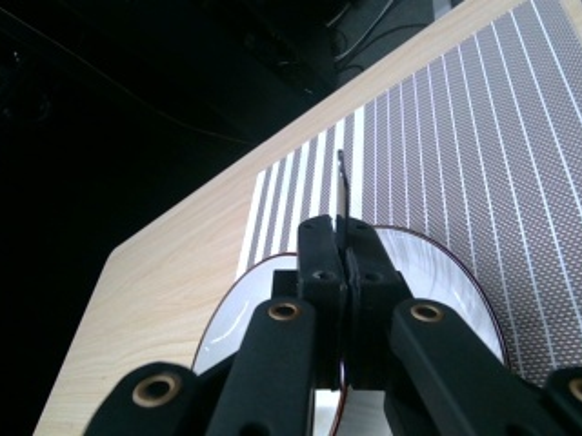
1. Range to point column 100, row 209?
Point column 100, row 209 sits about 1.40 m away.
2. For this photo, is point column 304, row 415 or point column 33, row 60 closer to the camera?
point column 304, row 415
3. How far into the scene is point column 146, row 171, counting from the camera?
That's 1.56 m.
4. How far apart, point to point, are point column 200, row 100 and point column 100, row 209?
Around 0.54 m.
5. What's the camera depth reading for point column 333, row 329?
I'd say 0.08 m.
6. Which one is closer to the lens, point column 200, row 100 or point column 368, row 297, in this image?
The nearer one is point column 368, row 297.
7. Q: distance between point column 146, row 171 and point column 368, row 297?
Around 1.61 m, point to point.
